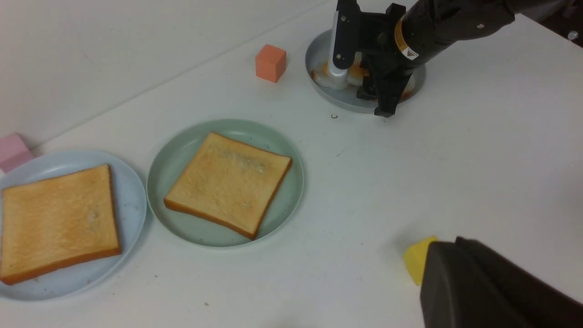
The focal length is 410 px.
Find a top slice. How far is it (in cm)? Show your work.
Location: (223, 190)
Edge pixels: (186, 167), (272, 198)
Apparent size = sqrt((272 - 186)^2 + (198 - 167)^2) = 91 px
True size ≈ 11.3 cm
Depth = focal length * true size / apparent size = 410 * 11.3 / 91 = 50.9 cm
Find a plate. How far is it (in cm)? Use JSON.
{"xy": [71, 279], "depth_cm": 43.6}
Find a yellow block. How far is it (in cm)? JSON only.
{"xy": [416, 253], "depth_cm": 44.1}
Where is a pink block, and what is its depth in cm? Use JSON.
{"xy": [15, 153], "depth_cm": 48.9}
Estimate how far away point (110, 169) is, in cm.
50.4
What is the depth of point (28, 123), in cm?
50.8
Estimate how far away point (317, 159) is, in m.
0.548
